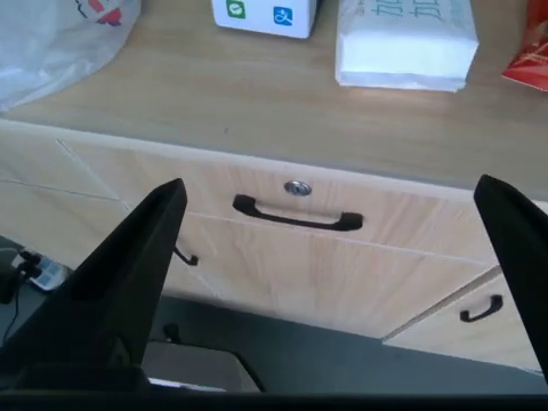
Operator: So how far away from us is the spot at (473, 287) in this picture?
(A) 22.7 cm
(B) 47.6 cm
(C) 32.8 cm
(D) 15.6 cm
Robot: B
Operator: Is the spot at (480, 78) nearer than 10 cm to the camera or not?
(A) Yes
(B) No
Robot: B
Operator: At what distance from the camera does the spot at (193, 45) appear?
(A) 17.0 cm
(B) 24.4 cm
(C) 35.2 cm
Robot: C
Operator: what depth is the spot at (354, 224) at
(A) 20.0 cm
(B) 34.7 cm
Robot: B
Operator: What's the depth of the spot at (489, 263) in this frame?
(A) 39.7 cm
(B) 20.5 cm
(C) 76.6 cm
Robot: A
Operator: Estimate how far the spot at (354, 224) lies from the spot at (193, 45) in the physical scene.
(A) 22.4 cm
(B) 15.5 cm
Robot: A
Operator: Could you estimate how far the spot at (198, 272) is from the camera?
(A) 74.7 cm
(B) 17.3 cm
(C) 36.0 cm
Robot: A
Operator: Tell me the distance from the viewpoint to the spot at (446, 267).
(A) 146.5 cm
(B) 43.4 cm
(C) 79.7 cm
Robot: B
